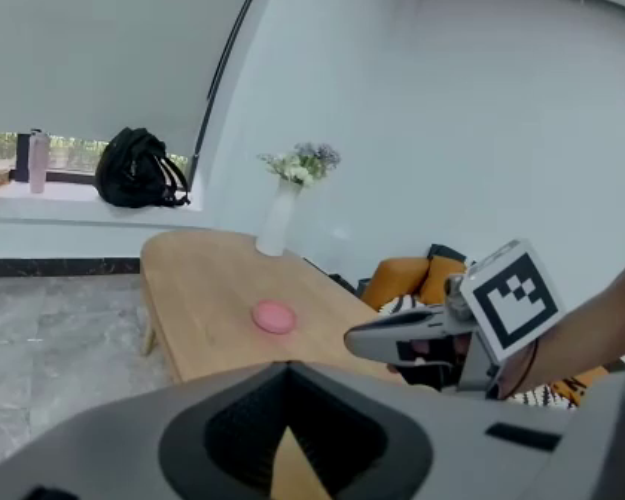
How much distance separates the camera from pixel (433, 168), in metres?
That's 1.301 m.
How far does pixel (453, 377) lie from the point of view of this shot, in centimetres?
16.6 cm from the camera.
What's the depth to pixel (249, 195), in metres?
Pixel (249, 195) sits about 1.227 m away.
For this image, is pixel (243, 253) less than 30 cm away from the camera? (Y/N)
N
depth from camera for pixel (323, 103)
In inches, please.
Maybe 50.1 in.
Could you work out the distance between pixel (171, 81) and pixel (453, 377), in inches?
I'd say 56.6 in.
